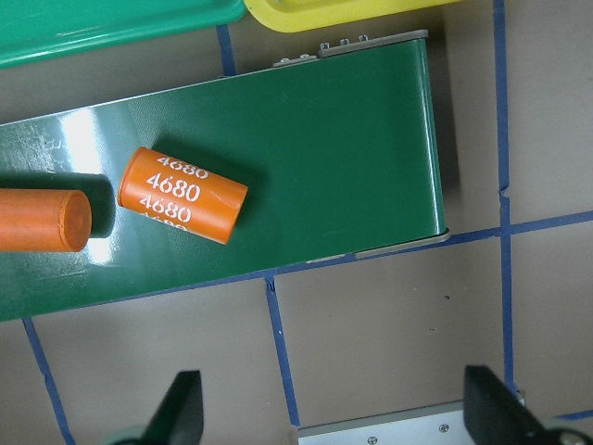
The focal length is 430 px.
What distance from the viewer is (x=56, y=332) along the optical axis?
431 mm

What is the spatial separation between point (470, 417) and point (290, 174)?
0.22 metres

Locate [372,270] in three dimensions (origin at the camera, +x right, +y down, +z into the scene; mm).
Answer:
(73, 47, 429)

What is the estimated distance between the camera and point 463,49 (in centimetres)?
37.7

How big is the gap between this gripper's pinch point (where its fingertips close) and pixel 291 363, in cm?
30.8

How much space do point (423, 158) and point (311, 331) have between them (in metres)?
0.21

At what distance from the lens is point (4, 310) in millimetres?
349

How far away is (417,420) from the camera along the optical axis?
470 mm

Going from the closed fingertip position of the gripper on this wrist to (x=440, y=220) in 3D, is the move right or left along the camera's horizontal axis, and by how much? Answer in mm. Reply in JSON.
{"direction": "right", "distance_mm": 101}

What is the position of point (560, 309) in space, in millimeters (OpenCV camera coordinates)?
(275, 91, 452)

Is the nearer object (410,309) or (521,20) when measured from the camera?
(521,20)

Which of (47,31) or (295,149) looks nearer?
(295,149)

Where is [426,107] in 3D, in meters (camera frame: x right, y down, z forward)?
(0.095, -0.086, 0.320)

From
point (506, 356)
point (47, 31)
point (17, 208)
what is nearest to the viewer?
point (17, 208)

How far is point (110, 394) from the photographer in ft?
1.49

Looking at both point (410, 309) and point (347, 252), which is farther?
point (410, 309)

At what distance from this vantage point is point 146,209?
309mm

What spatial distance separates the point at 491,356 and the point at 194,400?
1.366 feet

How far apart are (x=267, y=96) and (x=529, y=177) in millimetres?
266

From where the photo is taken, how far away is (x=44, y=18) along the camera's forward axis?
35.2cm

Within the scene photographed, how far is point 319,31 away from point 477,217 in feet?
0.75

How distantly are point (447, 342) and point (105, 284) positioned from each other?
1.116ft

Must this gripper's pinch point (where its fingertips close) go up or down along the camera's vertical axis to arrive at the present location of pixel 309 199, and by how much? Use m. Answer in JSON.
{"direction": "up", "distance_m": 0.075}

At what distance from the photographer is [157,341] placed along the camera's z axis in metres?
0.44

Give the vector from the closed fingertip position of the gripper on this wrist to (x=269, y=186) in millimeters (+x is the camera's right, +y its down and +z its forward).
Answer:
(-34, -85, 171)

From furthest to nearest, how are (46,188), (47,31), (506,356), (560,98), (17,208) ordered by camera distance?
(506,356) > (560,98) > (47,31) > (46,188) > (17,208)

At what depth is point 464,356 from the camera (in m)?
0.46
